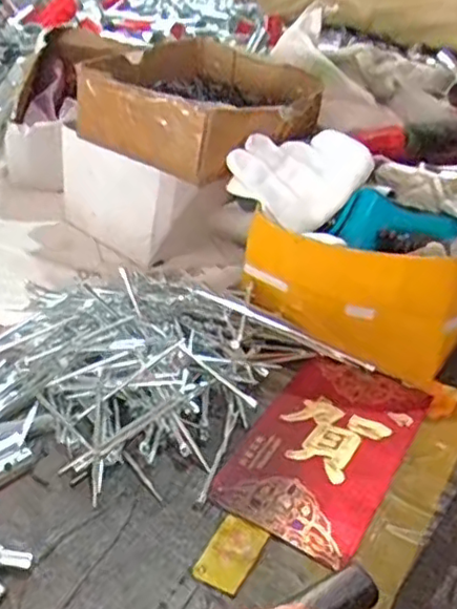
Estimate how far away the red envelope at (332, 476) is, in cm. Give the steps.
Endpoints: (376, 373), (288, 544)
True size: about 12.1 cm
Size in pixels = sqrt((376 - 288)^2 + (544 - 373)^2) = 192 px
Focal length: about 650 px
Depth = focal length * true size / size in pixels = 650 * 12.1 / 192 = 41.0 cm
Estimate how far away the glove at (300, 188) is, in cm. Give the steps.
Endpoints: (226, 164), (374, 164)
True size: about 11.1 cm
Size in pixels = 374 - 226 = 148 px
Depth = focal length * true size / size in pixels = 650 * 11.1 / 148 = 48.8 cm
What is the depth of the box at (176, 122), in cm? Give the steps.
Endpoints: (80, 62), (306, 136)
True size: about 20.4 cm
Size in pixels = sqrt((306 - 80)^2 + (136 - 62)^2) = 238 px
Depth = focal length * true size / size in pixels = 650 * 20.4 / 238 = 55.7 cm
